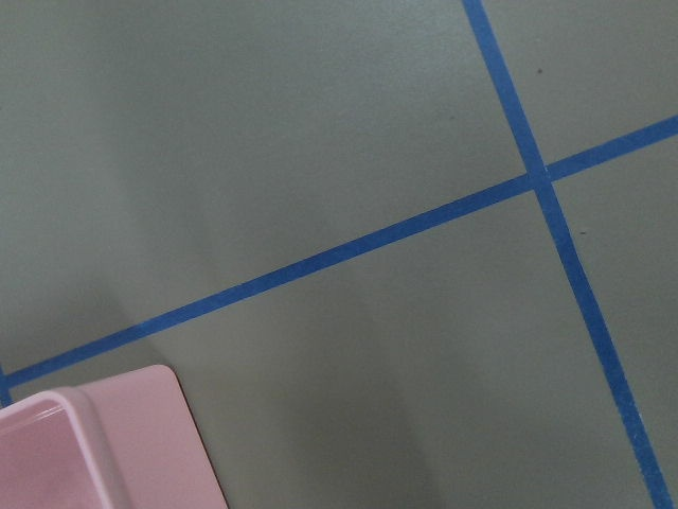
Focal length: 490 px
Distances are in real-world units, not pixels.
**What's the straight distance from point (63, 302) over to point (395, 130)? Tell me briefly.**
About 252 mm apart.

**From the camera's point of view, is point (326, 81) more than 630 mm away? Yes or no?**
no

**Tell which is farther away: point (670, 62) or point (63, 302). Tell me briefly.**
point (63, 302)

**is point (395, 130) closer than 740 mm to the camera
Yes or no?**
yes

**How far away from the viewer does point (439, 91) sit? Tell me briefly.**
Approximately 291 mm.

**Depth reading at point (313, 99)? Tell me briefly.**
Roughly 304 mm.

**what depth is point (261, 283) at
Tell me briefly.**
311 mm, roughly.

